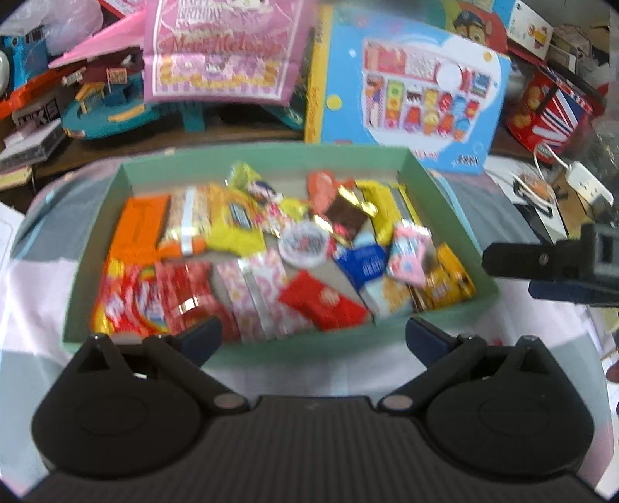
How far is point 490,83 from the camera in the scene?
347 mm

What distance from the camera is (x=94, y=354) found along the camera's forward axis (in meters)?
0.073

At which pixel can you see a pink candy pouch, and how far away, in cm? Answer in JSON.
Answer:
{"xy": [410, 255], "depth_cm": 27.2}

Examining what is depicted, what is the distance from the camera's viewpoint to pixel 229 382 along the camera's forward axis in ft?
0.692

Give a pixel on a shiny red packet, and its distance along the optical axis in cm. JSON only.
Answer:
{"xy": [190, 298], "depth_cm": 22.8}

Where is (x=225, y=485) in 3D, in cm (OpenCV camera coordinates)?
(-1.5, 4.0, 3.4)

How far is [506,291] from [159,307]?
0.381 meters

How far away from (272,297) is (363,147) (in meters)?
0.227

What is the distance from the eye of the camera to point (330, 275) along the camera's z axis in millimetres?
283

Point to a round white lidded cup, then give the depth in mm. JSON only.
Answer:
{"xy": [306, 244], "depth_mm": 269}

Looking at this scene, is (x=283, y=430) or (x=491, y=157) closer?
(x=283, y=430)

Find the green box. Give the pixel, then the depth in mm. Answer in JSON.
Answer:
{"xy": [267, 155], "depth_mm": 339}

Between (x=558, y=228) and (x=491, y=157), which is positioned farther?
(x=491, y=157)

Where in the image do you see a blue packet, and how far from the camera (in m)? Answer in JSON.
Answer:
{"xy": [364, 265], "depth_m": 0.277}

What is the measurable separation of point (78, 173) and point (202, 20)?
29.1 centimetres

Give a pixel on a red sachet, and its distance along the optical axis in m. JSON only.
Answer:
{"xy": [323, 302], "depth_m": 0.240}

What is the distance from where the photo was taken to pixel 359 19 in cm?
27.9

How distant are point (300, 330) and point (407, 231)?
6.16 inches

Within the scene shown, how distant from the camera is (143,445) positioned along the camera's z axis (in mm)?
39

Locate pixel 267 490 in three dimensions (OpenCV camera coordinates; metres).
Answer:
(-0.007, 0.040, 0.035)

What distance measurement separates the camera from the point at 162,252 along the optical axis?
0.815 ft

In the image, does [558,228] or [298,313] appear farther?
[558,228]

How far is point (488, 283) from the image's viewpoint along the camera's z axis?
23.9 centimetres
